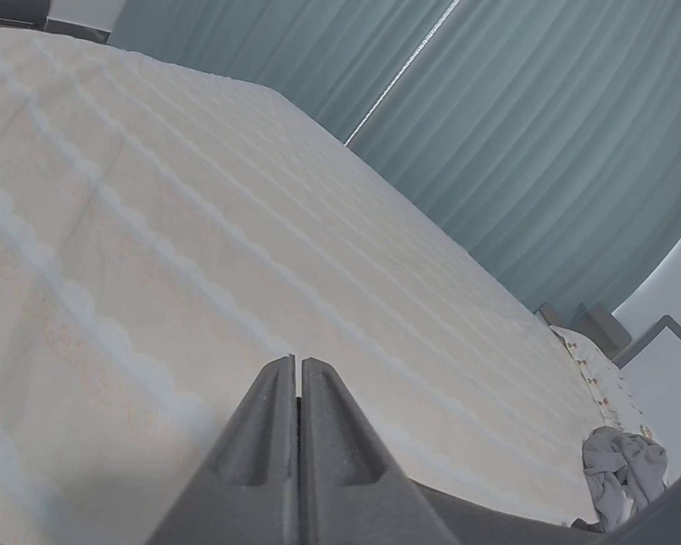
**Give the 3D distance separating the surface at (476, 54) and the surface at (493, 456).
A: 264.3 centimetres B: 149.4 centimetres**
B: 149.4 centimetres

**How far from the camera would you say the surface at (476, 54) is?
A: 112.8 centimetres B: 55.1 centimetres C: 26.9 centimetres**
A: 112.8 centimetres

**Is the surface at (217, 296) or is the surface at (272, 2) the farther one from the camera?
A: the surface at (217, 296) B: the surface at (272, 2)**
B: the surface at (272, 2)

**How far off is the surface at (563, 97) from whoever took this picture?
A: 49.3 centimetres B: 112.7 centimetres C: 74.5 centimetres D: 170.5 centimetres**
B: 112.7 centimetres

